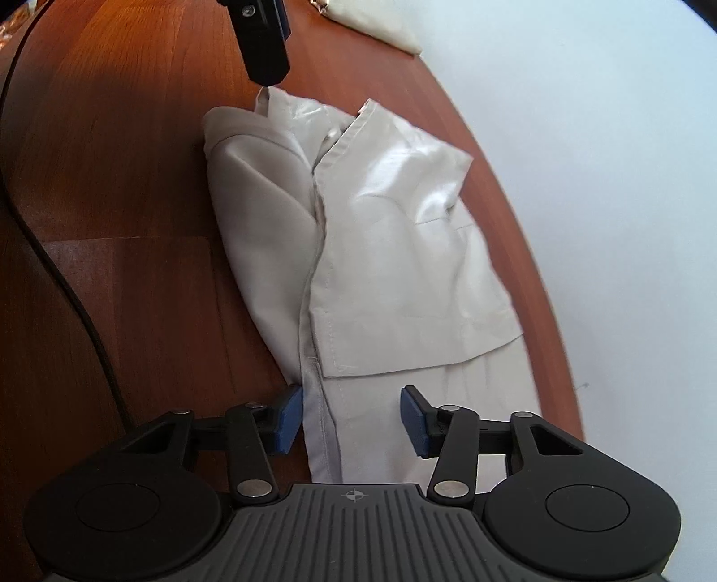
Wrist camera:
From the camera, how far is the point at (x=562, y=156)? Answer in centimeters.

41.0 cm.

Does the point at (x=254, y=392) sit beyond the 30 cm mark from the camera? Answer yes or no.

No.

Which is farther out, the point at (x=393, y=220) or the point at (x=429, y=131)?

The point at (x=429, y=131).

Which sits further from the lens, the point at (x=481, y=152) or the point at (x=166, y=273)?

The point at (x=481, y=152).

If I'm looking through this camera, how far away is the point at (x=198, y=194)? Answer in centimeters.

16.8 cm.

